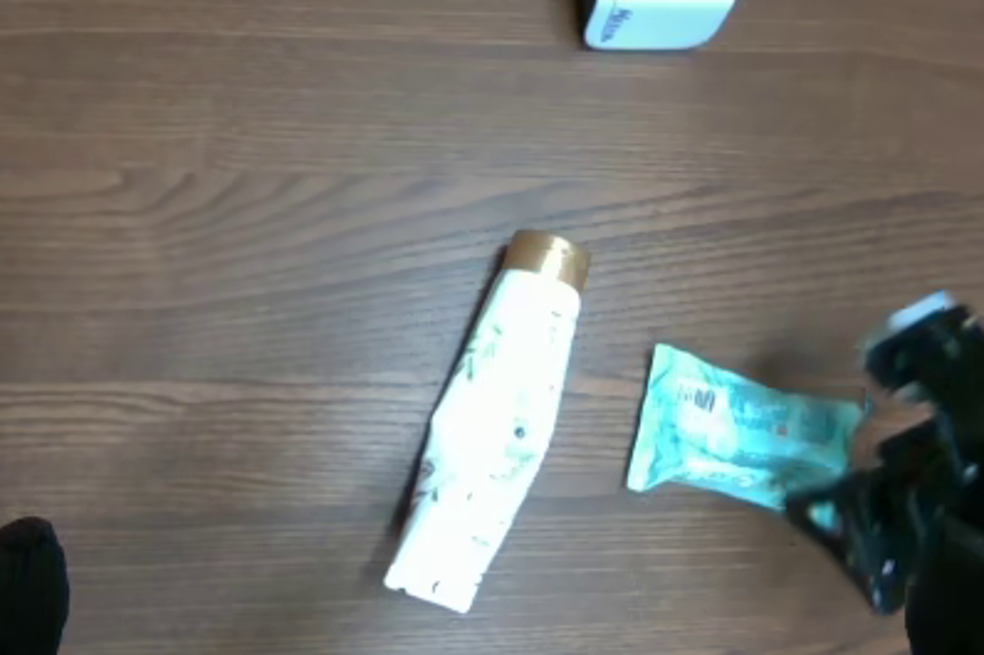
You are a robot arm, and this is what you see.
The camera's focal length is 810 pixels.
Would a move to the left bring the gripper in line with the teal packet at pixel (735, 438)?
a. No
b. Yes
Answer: a
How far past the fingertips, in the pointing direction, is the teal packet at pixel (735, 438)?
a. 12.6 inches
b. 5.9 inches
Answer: a
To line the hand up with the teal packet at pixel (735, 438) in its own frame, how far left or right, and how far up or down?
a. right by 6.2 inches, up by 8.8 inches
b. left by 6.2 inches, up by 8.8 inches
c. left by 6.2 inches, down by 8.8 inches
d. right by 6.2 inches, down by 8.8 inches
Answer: d
